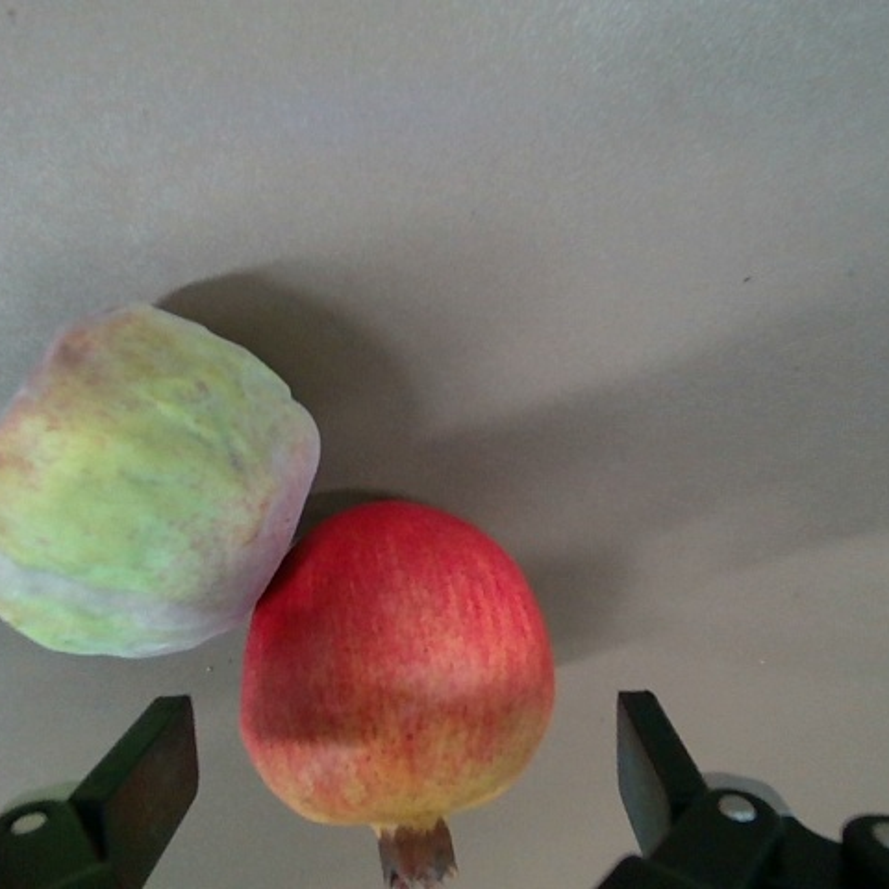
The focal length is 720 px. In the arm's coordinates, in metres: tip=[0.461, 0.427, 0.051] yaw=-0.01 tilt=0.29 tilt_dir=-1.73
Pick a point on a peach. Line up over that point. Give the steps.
Peach: pixel (137, 482)
Spot straight below the gripper: (407, 708)
Offset right in the image ≈ -0.049 m
Offset up in the image ≈ 0.060 m
Image right, in the arm's axes = (cos(yaw), sin(yaw)) = (cos(-0.01), sin(-0.01)) = (1.000, -0.010)
Image up, in the arm's axes = (-sin(yaw), cos(yaw)) = (0.010, 1.000)
Move = offset right × image right + offset up × image up = -0.049 × (1.000, -0.010) + 0.060 × (0.010, 1.000) = (-0.048, 0.060) m
Target = tip + move = (0.461, 0.427) + (-0.048, 0.060) = (0.413, 0.487) m
Distance to move = √((-0.048)² + 0.060²) = 0.077 m
Lined up already (within 0.02 m)? 0.077 ≥ 0.02, so no
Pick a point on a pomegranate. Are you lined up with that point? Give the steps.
Pomegranate: pixel (397, 656)
Spot straight below the gripper: (407, 708)
Offset right in the image ≈ 0.000 m
Offset up in the image ≈ 0.021 m
Image right, in the arm's axes = (cos(yaw), sin(yaw)) = (cos(-0.01), sin(-0.01)) = (1.000, -0.010)
Image up, in the arm's axes = (-sin(yaw), cos(yaw)) = (0.010, 1.000)
Move = offset right × image right + offset up × image up = 0.000 × (1.000, -0.010) + 0.021 × (0.010, 1.000) = (0.000, 0.021) m
Target = tip + move = (0.461, 0.427) + (0.000, 0.021) = (0.461, 0.448) m
Distance to move = √(0.000² + 0.021²) = 0.021 m
Lined up (within 0.02 m)? 0.021 ≥ 0.02, so no
